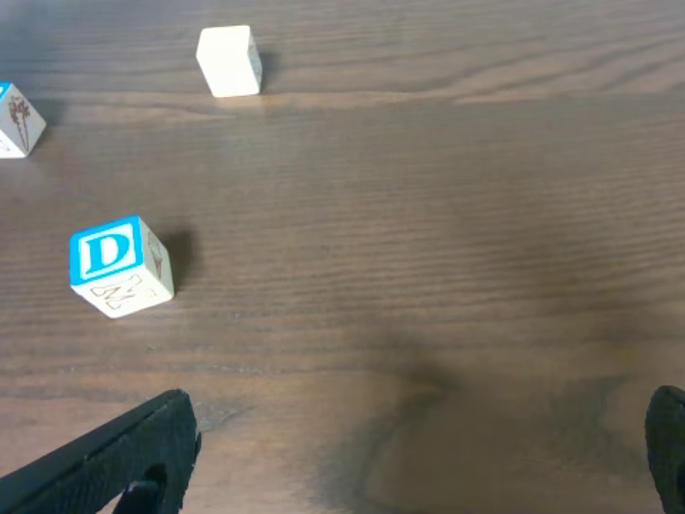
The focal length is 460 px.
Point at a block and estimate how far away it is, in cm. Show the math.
Location: (119, 254)
Endpoints: (104, 225), (133, 311)
Apparent span = √((133 − 104)² + (311 − 225)²) = 91 px
Actual span ≈ 4.1 cm
Depth = focal length × actual span ÷ apparent span = 460 × 4.1 ÷ 91 = 20.7 cm
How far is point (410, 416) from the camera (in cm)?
18.8
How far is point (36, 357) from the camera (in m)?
0.202
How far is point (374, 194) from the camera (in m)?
0.251
